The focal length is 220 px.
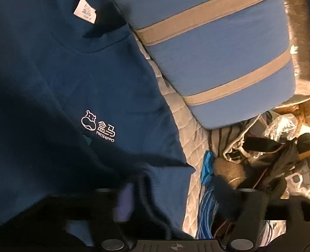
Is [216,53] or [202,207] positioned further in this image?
[202,207]

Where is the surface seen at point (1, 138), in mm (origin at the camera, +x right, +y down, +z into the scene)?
(-150, 11, 173)

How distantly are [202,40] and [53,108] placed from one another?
12.27 inches

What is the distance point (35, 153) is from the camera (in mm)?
207

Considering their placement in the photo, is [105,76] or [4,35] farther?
[105,76]

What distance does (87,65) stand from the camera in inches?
11.60

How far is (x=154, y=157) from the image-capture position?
15.93 inches

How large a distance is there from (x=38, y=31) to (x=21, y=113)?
101 mm

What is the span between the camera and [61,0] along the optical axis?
0.793 feet

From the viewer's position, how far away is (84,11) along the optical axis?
0.281 m

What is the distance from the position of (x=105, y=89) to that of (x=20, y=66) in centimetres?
14.8

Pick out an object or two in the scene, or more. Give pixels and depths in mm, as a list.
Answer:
- dark blue sweatshirt (31, 80): 212 mm
- quilted bed cover (194, 125): 622 mm

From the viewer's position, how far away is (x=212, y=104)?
1.863 ft

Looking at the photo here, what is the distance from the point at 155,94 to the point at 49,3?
0.253 metres

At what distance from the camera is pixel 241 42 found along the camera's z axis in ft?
1.352

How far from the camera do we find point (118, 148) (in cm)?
32.9

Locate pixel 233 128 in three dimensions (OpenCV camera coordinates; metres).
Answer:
(0.251, 0.007, 0.661)

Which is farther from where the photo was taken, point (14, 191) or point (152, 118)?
point (152, 118)
